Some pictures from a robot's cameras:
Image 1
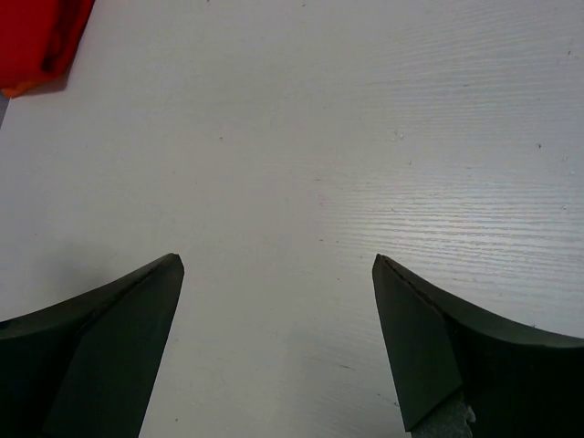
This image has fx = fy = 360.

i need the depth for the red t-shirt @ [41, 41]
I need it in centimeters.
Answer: 54.4
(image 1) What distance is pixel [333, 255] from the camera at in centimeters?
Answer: 28.2
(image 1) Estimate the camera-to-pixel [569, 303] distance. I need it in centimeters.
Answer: 20.3
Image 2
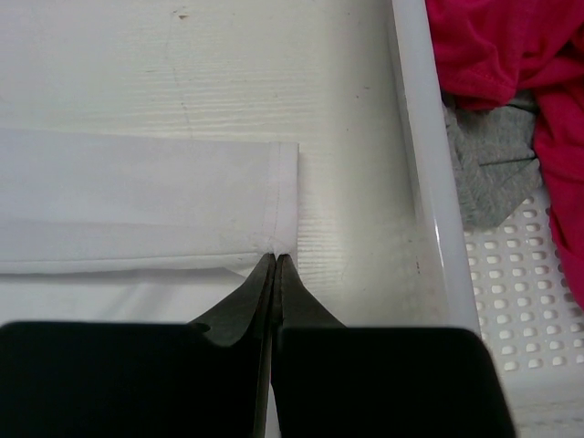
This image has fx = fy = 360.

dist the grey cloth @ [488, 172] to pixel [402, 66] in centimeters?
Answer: 12.4
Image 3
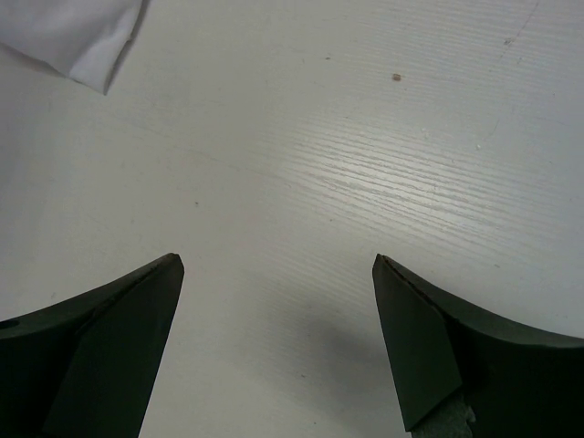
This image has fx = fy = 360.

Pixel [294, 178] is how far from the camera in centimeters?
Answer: 27.9
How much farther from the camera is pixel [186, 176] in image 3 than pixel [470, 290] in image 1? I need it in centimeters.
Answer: 8.2
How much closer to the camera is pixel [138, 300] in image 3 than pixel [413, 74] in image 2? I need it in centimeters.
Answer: 3.5
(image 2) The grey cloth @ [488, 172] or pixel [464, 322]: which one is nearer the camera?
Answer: pixel [464, 322]
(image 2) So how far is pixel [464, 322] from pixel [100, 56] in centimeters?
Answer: 27.2
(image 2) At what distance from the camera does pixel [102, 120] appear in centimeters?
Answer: 23.6
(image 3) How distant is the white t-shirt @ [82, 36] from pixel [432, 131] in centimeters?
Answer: 32.9
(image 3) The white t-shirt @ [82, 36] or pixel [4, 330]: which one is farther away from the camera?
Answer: white t-shirt @ [82, 36]
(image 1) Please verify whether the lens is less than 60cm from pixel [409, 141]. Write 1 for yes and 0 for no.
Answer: 1
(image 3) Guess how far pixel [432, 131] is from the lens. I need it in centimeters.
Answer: 24.8
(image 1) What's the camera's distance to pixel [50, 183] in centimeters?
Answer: 53.4
